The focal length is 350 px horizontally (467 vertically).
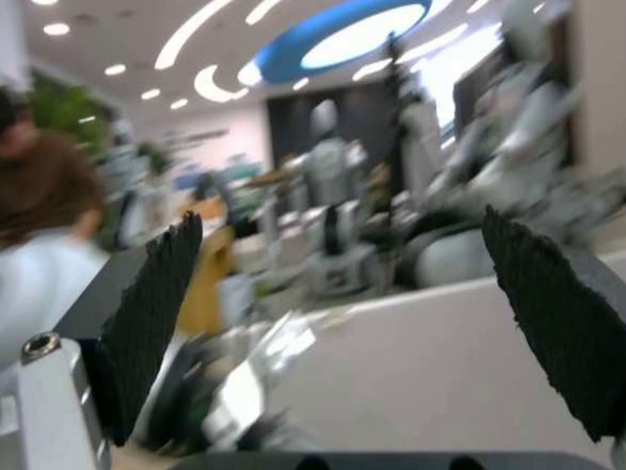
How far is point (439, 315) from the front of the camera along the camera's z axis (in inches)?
25.23

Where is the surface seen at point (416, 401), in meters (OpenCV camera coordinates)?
(0.194, 0.233, 0.652)

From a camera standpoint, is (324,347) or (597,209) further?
(597,209)

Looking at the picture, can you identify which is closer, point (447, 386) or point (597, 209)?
point (447, 386)

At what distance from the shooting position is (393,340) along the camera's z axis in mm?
641

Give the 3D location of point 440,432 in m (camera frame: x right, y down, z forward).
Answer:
(0.241, 0.279, 0.659)

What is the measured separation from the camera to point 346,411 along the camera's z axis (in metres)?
0.65

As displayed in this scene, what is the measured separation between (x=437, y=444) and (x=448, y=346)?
144 millimetres

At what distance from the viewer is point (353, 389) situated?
2.117ft

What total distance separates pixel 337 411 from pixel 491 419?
0.29 m

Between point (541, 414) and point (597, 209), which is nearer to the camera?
point (541, 414)

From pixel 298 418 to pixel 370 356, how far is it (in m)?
0.16

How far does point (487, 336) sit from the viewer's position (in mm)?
648

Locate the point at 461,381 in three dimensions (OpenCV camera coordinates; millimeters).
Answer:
(278, 205, 652)

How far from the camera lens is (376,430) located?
2.146 ft

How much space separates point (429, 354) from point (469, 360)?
0.08 m

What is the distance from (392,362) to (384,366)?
0.02 metres

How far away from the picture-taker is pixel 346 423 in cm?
65.1

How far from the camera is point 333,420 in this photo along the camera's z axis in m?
0.65

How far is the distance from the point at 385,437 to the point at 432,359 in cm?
14.1

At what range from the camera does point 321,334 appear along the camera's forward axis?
641mm
